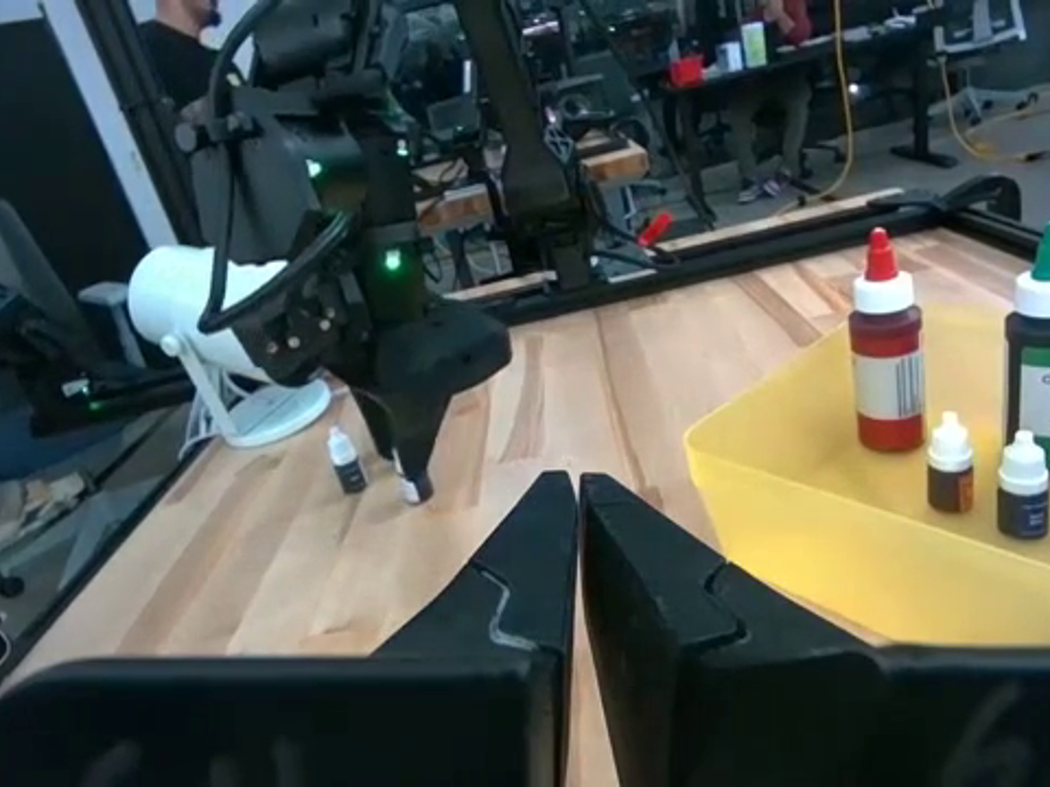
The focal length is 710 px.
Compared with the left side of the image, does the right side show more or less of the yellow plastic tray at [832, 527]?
more
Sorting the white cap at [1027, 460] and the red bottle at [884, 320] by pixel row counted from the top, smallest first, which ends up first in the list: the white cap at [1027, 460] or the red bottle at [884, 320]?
the red bottle
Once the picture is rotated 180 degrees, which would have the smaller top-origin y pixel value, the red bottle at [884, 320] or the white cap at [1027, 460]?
the white cap
